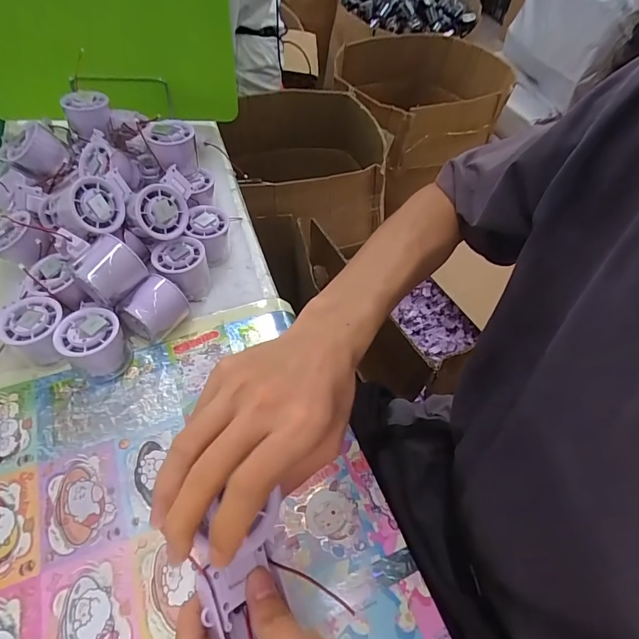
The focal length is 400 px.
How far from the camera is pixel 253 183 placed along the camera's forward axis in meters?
0.805

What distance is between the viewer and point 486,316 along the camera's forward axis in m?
0.878

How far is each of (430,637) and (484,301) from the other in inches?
26.45

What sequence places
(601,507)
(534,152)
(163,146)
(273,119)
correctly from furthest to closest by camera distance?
(273,119), (163,146), (534,152), (601,507)

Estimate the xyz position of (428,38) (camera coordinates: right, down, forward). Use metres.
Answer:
(0.323, -0.844, 1.224)

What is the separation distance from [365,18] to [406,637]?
1582mm

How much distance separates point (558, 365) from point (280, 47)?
107.2cm

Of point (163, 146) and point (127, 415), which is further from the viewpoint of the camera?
point (163, 146)

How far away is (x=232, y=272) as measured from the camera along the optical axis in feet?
1.657

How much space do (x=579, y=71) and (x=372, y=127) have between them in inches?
40.62

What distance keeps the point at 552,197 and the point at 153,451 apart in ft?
1.272

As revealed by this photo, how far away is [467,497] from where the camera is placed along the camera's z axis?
38.7 centimetres

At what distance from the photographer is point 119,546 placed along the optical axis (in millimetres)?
322

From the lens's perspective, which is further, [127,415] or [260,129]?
[260,129]

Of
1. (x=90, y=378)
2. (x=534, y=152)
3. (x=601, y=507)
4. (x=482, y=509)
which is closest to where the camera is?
(x=601, y=507)

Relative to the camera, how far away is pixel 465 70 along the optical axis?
44.00 inches

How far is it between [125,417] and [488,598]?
1.273 feet

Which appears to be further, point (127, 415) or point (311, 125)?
point (311, 125)

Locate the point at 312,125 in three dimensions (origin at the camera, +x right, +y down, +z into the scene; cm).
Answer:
(-2.2, -51.0, 105.6)

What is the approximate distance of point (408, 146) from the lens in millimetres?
1031

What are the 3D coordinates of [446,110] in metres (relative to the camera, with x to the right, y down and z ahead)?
(0.304, -0.509, 0.992)

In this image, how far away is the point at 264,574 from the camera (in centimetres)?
23.1

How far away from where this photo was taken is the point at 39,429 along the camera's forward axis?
14.56 inches
